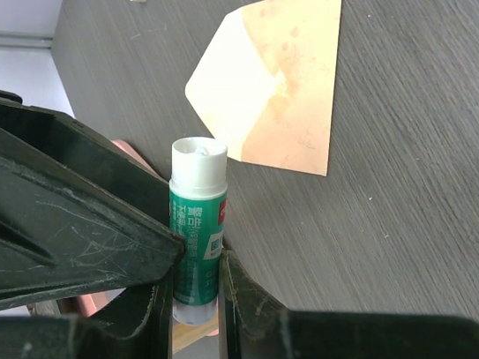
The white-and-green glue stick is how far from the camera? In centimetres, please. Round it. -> 11cm.
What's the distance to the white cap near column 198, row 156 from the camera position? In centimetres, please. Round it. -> 10cm.
